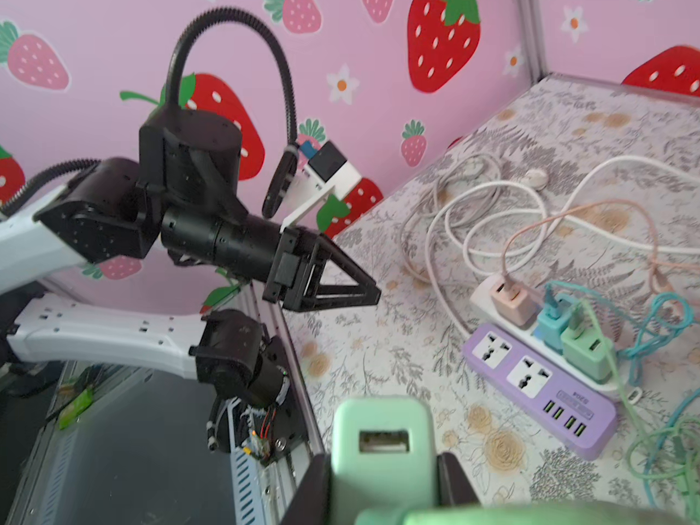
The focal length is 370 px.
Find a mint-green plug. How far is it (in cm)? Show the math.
Location: (381, 460)
Endpoints: (329, 500), (438, 500)
Size in pixels = 438 − 329 = 109 px
Real size ≈ 2.4 cm
Depth = focal length × real size ÷ size in pixels = 370 × 2.4 ÷ 109 = 8.1 cm
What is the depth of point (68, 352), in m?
0.423
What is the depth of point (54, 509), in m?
0.614
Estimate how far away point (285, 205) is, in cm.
35.9
